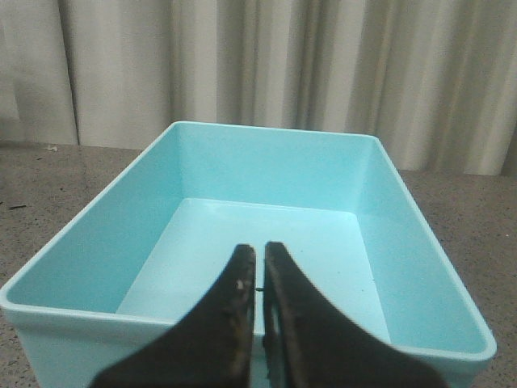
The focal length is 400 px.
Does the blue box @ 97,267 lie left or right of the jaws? The answer is left.
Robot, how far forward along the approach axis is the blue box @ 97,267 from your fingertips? About 5.8 inches along the axis.
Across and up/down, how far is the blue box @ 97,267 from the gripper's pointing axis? Shift 4.4 inches to the left and 3.4 inches down.
